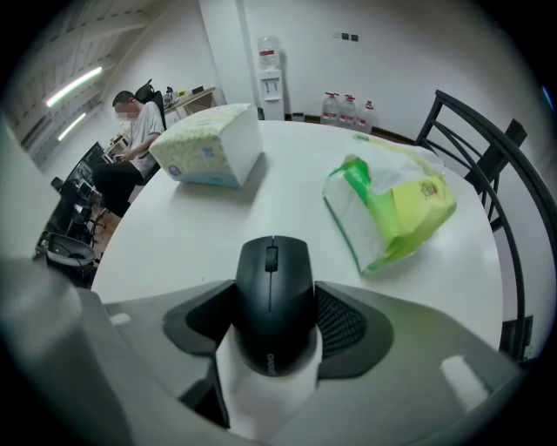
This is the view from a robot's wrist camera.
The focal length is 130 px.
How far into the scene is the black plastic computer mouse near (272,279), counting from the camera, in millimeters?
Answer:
Approximately 95 mm.
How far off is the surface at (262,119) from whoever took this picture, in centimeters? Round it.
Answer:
The surface at (262,119) sits about 181 cm away.
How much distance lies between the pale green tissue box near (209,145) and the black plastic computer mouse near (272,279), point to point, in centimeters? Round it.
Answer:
Close to 14 cm.
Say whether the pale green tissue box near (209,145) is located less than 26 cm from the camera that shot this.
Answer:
Yes.
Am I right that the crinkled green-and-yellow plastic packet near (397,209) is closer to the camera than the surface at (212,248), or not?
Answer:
Yes.
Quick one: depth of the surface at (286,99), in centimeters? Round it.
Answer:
168 cm or so.
